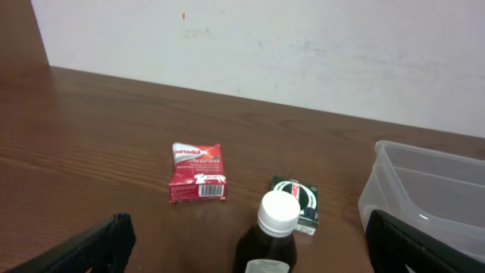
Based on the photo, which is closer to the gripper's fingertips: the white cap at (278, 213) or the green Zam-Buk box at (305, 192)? white cap
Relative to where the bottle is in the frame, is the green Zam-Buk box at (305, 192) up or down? up
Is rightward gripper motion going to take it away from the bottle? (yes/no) No
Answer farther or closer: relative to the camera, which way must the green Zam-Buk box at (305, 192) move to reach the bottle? closer
